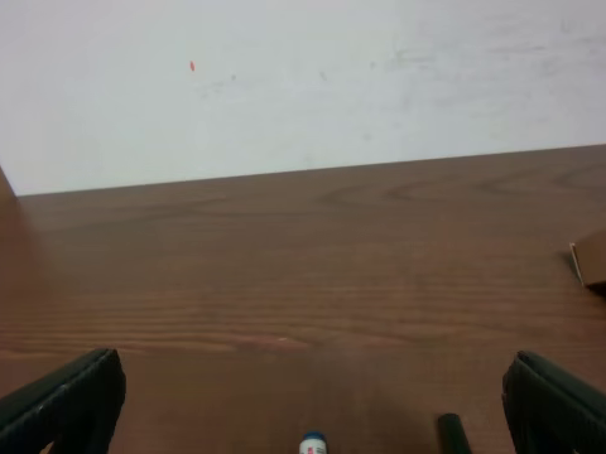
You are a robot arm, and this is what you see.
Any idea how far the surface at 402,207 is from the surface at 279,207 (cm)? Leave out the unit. 16
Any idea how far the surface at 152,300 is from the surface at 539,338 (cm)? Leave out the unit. 34
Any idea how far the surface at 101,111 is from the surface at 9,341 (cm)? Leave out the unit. 36
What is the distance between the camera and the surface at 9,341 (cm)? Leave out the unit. 38
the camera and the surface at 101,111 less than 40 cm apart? No
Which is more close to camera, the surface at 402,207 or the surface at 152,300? surface at 152,300
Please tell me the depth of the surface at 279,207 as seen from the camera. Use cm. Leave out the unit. 54
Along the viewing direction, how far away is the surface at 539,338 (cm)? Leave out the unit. 30
